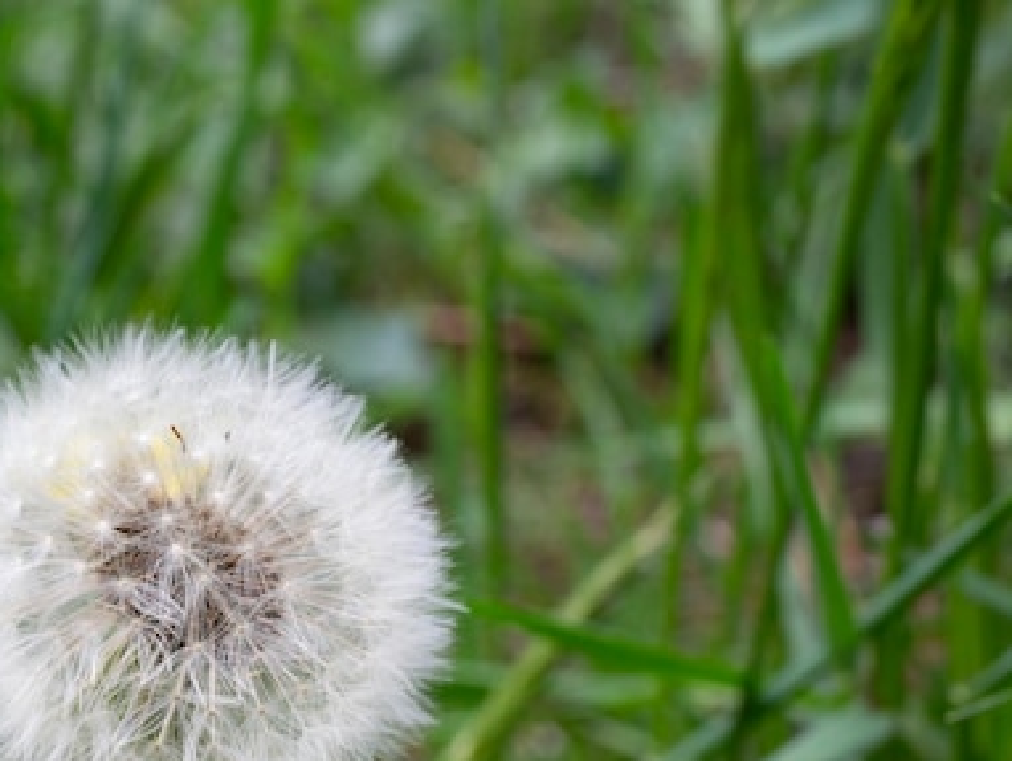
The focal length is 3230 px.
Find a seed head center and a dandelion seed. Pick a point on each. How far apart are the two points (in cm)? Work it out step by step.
Seed head center: at (189, 579), depth: about 25.7 cm
Dandelion seed: at (178, 584), depth: about 25.7 cm
Difference in the image plane: about 0.1 cm
Depth difference = 25.7 - 25.7 = 0.0 cm
Total distance = sqrt(difference in the image plane^2 + depth difference^2) = sqrt(0.1^2 + 0.0^2) = 0.1 cm
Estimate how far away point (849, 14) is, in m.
0.389
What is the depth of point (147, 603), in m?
0.256
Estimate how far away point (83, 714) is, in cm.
25.2
